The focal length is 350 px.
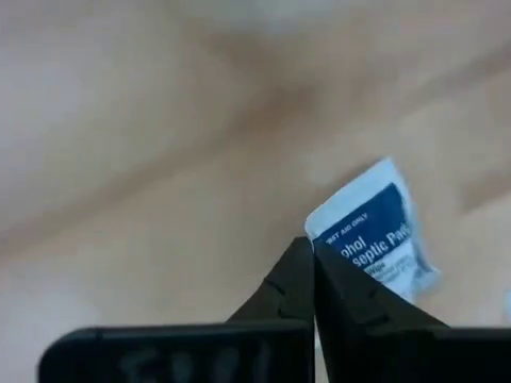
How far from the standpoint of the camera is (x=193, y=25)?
0.12m

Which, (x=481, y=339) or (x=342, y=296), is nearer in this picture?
(x=481, y=339)

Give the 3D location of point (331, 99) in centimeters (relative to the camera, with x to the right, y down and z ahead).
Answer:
(2.7, -3.2, 11.9)

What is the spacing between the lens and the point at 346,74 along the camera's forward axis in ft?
0.39

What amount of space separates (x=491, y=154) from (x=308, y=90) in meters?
0.07

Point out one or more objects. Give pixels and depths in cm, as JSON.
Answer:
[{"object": "blue-and-white antiseptic packet", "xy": [377, 243], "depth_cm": 11.7}]

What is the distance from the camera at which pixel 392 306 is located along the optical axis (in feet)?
0.21

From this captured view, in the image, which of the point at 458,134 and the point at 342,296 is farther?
the point at 458,134

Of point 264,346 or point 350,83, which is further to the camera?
point 350,83

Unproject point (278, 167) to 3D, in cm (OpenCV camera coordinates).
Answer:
(0.8, -0.8, 12.1)

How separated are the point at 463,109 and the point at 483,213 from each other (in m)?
0.04

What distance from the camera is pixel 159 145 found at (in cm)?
12.1

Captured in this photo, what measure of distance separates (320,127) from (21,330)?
0.12 m

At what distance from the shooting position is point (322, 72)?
0.12m

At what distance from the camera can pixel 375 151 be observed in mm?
121

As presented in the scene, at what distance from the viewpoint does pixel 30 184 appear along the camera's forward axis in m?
0.12

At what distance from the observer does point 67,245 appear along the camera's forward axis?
12.3 cm

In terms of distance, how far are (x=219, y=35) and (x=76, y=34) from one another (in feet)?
0.15
